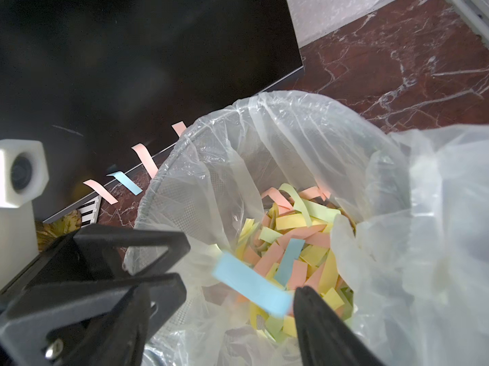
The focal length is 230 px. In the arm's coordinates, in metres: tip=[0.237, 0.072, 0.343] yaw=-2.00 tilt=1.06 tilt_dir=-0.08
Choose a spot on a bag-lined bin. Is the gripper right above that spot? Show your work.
Bag-lined bin: pixel (253, 106)
Going straight down, the gripper lands at: (337, 297)
Offset right in the picture ~ -0.007 m
Offset up in the picture ~ 0.151 m
Picture right, in the arm's axes = (cos(yaw), sin(yaw)) = (cos(-2.00), sin(-2.00)) = (-0.416, -0.909)
Picture up, in the arm's axes = (-sin(yaw), cos(yaw)) = (0.909, -0.416)
Move = offset right * picture right + offset up * picture up = -0.007 * (-0.416, -0.909) + 0.151 * (0.909, -0.416) = (0.140, -0.056) m
Target = tip + move = (0.237, 0.072) + (0.140, -0.056) = (0.377, 0.016) m
Distance to move = sqrt(0.140**2 + (-0.056)**2) = 0.151 m
Lined up (within 0.02 m)? 0.151 >= 0.02, so no
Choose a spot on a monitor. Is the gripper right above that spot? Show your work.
Monitor: pixel (78, 47)
Going straight down, the gripper lands at: (337, 297)
Offset right in the picture ~ -0.158 m
Offset up in the picture ~ 0.215 m
Picture right, in the arm's axes = (cos(yaw), sin(yaw)) = (cos(-2.00), sin(-2.00)) = (-0.416, -0.909)
Picture up, in the arm's axes = (-sin(yaw), cos(yaw)) = (0.909, -0.416)
Move = offset right * picture right + offset up * picture up = -0.158 * (-0.416, -0.909) + 0.215 * (0.909, -0.416) = (0.261, 0.054) m
Target = tip + move = (0.237, 0.072) + (0.261, 0.054) = (0.498, 0.126) m
Distance to move = sqrt(0.261**2 + 0.054**2) = 0.267 m
Lined up (within 0.02 m)? 0.267 >= 0.02, so no
